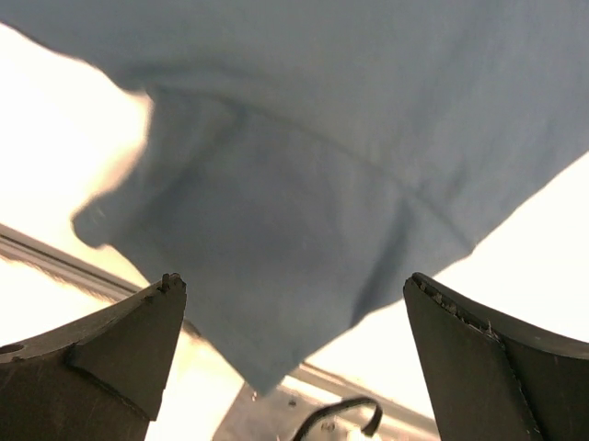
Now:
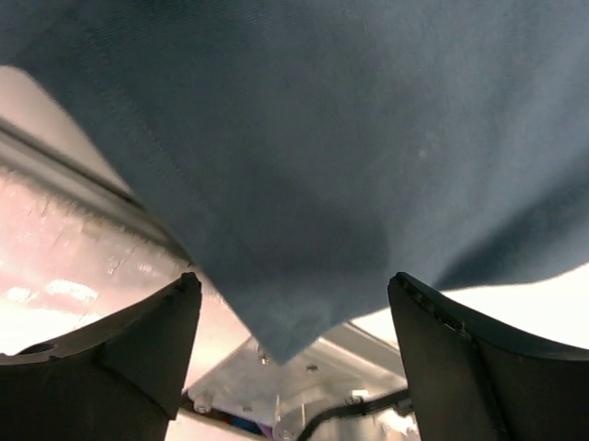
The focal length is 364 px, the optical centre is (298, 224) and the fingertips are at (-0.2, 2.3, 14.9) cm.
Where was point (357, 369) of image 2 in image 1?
[321, 400]
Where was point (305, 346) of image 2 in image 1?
[279, 382]
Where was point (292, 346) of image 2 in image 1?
[270, 385]
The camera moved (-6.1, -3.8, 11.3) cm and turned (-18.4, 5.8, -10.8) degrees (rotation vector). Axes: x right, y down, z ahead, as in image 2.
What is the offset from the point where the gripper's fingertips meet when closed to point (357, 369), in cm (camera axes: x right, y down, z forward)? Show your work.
Same point in image 1: (321, 400)
Lens distortion: small
Without the rotation = (321, 400) rotated by (18.4, -5.8, 10.8) degrees = (264, 270)
Disparity in y = 270 − 369 = -99 px
Pixels from centre = 270 − 224 = 46 px
Depth = (focal length × move down − pixels from centre × move ahead) / disparity = (364 × (-3.8) − 46 × 11.3) / (-99) = (-1383.2 − 519.8) / (-99) = -1903 / (-99) = 19.2 cm
Right of the camera = (x − centre x) × depth / focal length = (357 − 298) × 19.2 / 364 = 3.1 cm
Down from the camera = (y − centre y) × depth / focal length = (369 − 224) × 19.2 / 364 = 7.6 cm
Offset = (right, down, depth) − fingertips = (3.1, 7.6, 19.2) − (-0.2, 2.3, 14.9) = (3.3, 5.3, 4.3) cm
Would closing now pinch that exact spot? no
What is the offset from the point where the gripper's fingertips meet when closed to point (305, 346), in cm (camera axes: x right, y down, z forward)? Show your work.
Same point in image 1: (279, 382)
Lens distortion: small
Without the rotation = (279, 382) rotated by (18.4, -5.8, 10.8) degrees = (228, 249)
Disparity in y = 249 − 346 = -97 px
Pixels from centre = 249 − 224 = 25 px
Depth = (focal length × move down − pixels from centre × move ahead) / disparity = (364 × (-3.8) − 25 × 11.3) / (-97) = (-1383.2 − 282.5) / (-97) = -1665.7 / (-97) = 17.2 cm
Right of the camera = (x − centre x) × depth / focal length = (305 − 298) × 17.2 / 364 = 0.3 cm
Down from the camera = (y − centre y) × depth / focal length = (346 − 224) × 17.2 / 364 = 5.8 cm
Offset = (right, down, depth) − fingertips = (0.3, 5.8, 17.2) − (-0.2, 2.3, 14.9) = (0.5, 3.5, 2.3) cm
Would closing now pinch that exact spot? no
